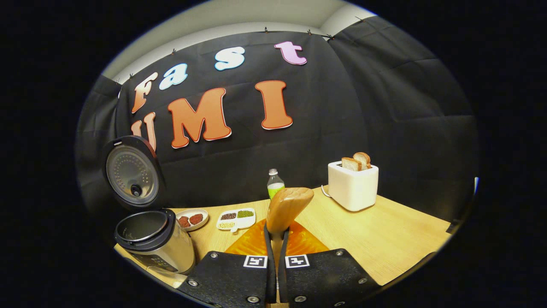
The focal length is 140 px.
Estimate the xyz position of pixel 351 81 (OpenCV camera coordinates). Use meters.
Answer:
(0.512, -0.567, 0.682)

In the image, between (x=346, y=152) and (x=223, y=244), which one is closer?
(x=223, y=244)

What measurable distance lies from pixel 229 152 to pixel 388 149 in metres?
0.865

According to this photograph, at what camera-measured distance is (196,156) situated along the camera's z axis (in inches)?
23.91

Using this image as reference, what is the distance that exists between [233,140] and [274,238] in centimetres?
58.1

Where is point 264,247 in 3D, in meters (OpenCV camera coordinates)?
(-0.008, 0.078, 0.081)

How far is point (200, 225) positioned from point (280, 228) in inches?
19.34

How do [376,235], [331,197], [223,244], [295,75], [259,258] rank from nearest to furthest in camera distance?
[259,258], [376,235], [223,244], [331,197], [295,75]

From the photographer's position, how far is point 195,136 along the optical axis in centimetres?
59.4

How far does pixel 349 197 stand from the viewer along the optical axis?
0.368 metres

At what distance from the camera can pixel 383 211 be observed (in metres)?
0.310

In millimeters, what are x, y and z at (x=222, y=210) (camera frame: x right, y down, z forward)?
(-248, 292, 574)

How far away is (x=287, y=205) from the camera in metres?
0.097

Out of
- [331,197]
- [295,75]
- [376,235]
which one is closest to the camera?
[376,235]

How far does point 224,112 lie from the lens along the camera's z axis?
1.978 feet

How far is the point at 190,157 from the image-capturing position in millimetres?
603

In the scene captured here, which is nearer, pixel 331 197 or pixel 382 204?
pixel 382 204

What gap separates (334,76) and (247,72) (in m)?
0.528

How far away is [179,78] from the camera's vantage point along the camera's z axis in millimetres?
538

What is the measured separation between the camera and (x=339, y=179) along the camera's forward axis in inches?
17.21

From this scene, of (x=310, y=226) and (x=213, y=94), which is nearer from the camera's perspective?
(x=310, y=226)

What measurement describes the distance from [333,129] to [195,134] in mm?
712

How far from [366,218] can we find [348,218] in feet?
0.202
